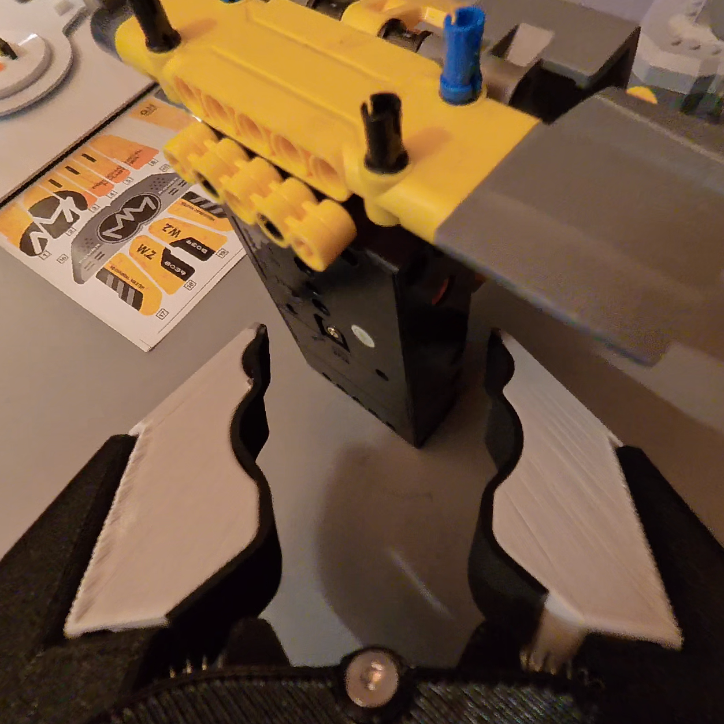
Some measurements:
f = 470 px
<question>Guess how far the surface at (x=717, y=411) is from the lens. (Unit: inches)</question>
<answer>6.3 in</answer>
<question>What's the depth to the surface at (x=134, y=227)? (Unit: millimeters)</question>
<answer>234 mm</answer>
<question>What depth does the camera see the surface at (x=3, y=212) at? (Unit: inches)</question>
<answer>9.7 in</answer>
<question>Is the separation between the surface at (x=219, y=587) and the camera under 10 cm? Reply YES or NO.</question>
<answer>YES</answer>
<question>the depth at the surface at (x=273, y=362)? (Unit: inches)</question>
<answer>7.5 in</answer>
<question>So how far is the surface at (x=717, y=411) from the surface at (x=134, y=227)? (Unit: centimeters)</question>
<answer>26.1 cm</answer>
